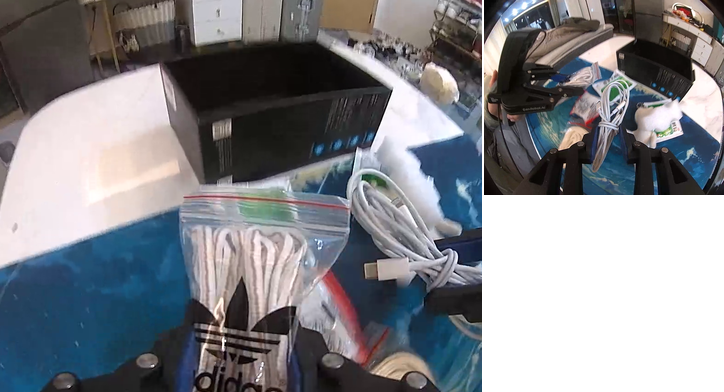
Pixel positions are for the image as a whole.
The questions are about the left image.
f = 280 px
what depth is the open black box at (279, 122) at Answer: around 18.3 cm
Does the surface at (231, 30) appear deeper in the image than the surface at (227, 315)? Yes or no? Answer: yes
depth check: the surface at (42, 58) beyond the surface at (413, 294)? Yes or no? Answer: yes
